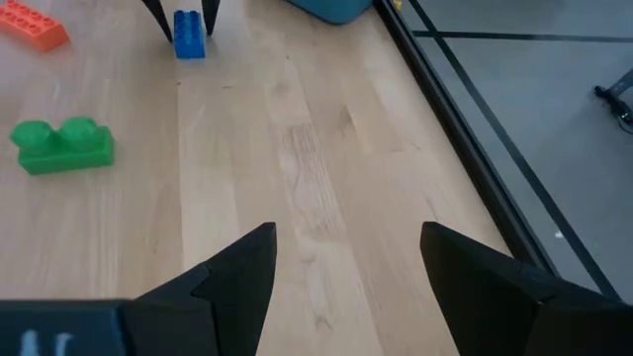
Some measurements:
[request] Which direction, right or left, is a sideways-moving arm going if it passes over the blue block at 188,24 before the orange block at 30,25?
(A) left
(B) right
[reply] (A) left
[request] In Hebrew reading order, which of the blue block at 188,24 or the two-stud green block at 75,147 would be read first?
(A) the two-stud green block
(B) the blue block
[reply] (B) the blue block
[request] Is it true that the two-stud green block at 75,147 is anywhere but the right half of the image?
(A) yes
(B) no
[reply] (A) yes
